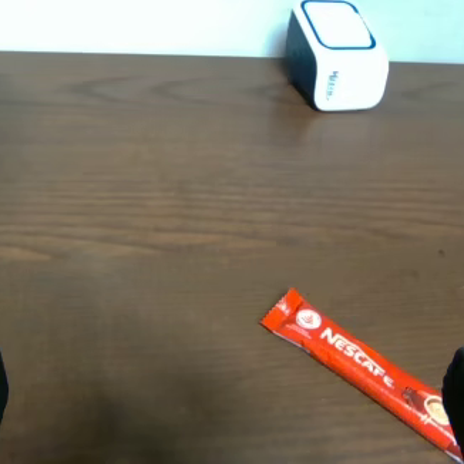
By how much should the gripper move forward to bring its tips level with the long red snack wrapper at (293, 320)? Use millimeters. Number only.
153
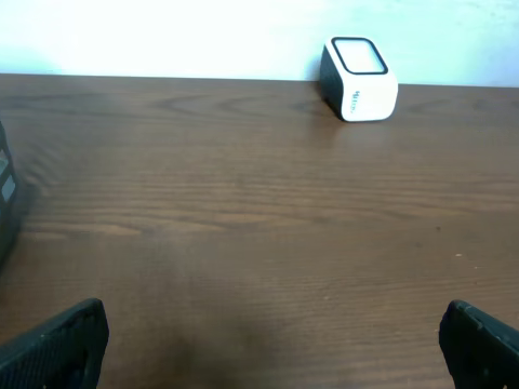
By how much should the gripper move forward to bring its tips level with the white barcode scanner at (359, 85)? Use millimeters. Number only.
428
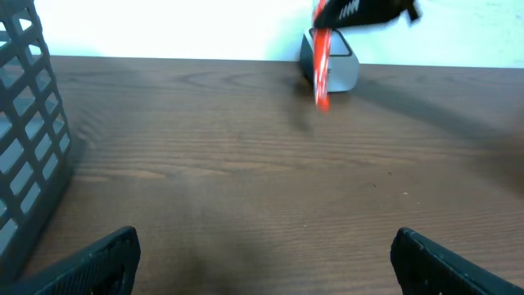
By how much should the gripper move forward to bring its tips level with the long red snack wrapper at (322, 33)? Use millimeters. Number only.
276
